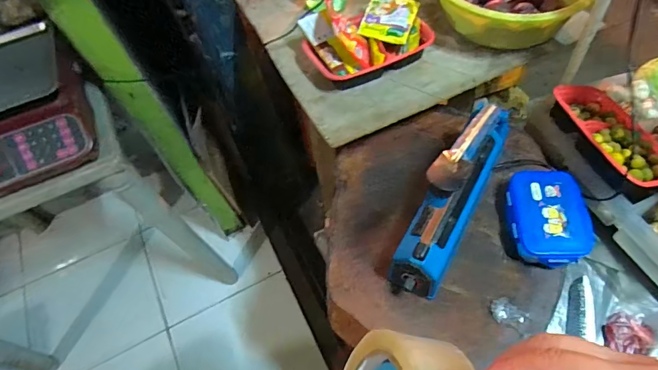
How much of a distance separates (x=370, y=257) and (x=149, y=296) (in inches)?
41.94

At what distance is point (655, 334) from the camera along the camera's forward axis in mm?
546

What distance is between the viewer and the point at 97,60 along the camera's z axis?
883 mm

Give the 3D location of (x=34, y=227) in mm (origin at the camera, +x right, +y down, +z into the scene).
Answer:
(-1032, 155, 1637)

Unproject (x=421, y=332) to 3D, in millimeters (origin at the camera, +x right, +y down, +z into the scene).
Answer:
(128, 200, 548)

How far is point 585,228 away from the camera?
21.66 inches

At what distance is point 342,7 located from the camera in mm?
846

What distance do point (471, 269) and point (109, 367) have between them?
1199 mm

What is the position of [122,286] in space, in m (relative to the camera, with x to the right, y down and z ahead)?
(-0.661, 0.332, 1.458)

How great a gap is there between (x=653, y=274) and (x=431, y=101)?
0.44 m

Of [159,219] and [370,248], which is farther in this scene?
[159,219]

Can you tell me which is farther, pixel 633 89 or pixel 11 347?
pixel 11 347

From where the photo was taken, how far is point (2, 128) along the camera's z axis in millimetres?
829

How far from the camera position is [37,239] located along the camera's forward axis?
161.1 cm

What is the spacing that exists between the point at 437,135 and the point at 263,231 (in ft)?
3.10

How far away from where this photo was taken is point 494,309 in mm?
542

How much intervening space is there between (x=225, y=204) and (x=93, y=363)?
1.968ft

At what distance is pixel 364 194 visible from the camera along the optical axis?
67.4cm

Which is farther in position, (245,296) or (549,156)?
(245,296)

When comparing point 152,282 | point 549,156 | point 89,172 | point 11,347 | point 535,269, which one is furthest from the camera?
point 152,282

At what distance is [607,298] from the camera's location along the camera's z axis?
61.4 cm

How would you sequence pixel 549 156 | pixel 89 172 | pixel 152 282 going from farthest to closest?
pixel 152 282, pixel 89 172, pixel 549 156

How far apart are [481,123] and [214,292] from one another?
1.11 metres
